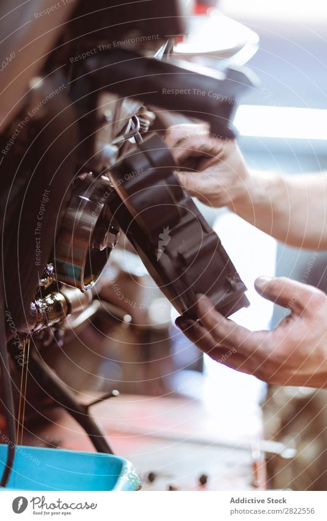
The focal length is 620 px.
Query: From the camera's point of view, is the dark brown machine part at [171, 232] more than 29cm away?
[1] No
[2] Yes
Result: [2]
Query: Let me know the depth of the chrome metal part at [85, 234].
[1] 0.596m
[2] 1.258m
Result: [1]
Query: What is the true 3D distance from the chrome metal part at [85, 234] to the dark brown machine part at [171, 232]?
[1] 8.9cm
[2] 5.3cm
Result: [1]
